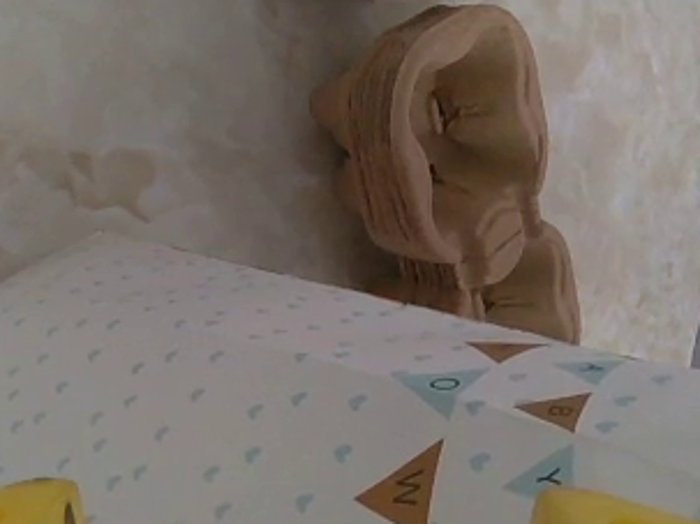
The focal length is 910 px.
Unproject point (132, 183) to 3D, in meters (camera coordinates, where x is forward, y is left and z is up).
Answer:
(0.362, 0.088, 0.032)

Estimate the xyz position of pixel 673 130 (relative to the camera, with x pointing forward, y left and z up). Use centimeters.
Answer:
(70.3, -24.7, 10.2)

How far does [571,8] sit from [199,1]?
29.3 centimetres

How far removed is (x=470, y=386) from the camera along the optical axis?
19.0 centimetres

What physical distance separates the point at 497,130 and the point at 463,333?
238mm

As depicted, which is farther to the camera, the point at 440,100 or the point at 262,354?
the point at 440,100

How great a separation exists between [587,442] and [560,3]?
457 mm

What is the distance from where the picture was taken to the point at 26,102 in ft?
1.063

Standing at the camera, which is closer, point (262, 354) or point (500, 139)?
point (262, 354)

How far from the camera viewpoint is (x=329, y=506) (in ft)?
0.564

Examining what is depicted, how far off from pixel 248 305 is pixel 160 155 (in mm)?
134

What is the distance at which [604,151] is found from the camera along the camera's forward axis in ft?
2.070

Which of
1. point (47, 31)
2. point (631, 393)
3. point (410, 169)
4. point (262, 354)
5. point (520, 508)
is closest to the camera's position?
point (520, 508)

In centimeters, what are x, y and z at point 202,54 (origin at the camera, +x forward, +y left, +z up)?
(37.6, 6.2, 8.8)

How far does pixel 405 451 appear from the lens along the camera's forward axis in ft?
0.579

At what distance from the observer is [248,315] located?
0.250 metres

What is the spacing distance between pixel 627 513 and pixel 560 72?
1.717 ft

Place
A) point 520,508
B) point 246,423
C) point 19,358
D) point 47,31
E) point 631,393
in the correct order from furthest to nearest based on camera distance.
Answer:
1. point 47,31
2. point 19,358
3. point 246,423
4. point 631,393
5. point 520,508

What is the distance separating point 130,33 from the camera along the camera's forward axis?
0.350 meters

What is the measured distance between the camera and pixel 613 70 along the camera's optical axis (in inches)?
24.53

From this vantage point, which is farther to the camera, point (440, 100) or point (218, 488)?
point (440, 100)

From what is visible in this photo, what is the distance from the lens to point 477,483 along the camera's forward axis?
162 millimetres

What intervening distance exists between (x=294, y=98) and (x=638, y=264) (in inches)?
14.72
